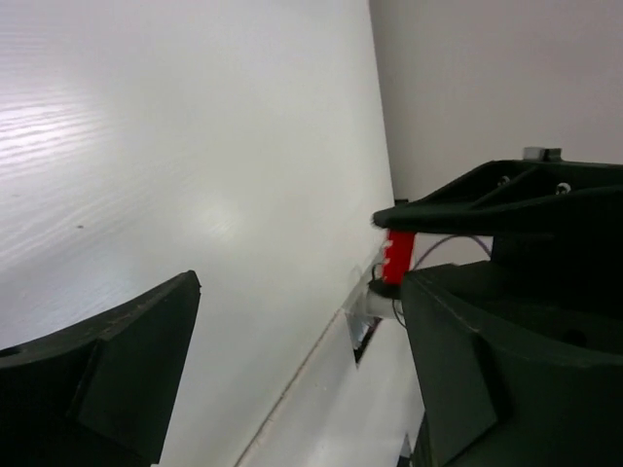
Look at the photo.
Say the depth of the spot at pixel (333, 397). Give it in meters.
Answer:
0.570m, roughly.
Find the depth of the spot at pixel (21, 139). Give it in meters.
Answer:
Looks like 0.217m.
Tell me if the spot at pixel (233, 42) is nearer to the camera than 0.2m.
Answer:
no
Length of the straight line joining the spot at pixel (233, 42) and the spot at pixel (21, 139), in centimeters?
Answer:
The distance is about 22.4cm.
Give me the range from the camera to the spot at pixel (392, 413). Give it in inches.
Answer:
Roughly 33.0in from the viewpoint.
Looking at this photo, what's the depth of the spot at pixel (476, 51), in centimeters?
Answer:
The depth is 71.7cm.
